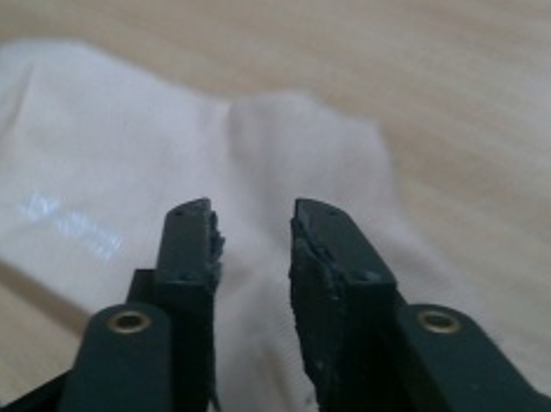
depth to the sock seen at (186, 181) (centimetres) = 15.2
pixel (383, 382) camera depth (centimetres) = 7.7
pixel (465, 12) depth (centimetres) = 18.8
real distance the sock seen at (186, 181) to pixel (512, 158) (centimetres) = 9.5
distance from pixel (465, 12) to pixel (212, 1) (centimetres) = 9.2
